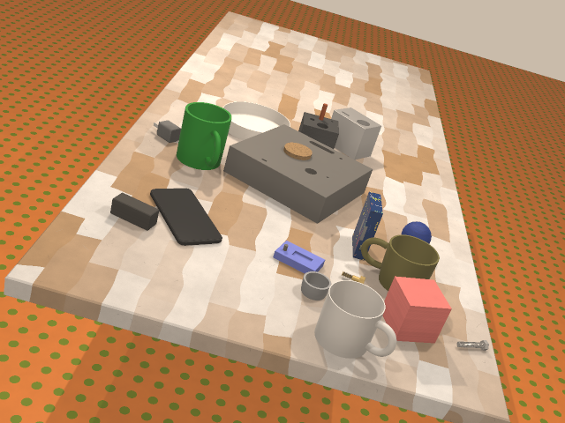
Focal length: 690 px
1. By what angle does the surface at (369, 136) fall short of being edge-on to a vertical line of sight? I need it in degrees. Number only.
0
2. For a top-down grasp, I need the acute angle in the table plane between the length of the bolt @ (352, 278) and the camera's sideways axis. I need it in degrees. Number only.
18
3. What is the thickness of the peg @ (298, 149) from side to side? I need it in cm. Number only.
5
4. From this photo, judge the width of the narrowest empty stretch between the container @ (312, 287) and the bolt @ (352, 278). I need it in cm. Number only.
5
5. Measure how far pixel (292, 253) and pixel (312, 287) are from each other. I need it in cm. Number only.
9
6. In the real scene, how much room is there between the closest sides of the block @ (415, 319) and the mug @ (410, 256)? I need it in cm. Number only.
3
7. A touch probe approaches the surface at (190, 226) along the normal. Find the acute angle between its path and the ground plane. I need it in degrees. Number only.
90
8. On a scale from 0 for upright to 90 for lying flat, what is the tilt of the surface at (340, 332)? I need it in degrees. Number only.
1
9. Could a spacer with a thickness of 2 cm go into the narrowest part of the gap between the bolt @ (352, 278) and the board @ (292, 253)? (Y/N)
Y
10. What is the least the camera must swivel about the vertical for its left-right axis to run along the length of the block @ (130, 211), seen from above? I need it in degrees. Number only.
23
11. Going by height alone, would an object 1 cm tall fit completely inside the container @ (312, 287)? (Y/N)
Y
